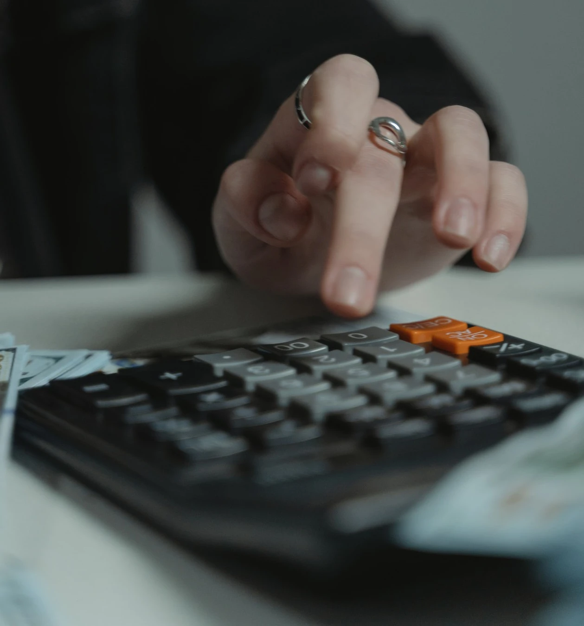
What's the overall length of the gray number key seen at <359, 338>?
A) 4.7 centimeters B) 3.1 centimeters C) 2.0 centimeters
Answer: C
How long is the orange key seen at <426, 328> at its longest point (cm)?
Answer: 2.1 centimeters
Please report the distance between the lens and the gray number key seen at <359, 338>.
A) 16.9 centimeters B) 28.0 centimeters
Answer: B
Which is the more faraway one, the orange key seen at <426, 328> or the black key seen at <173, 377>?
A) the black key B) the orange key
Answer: B
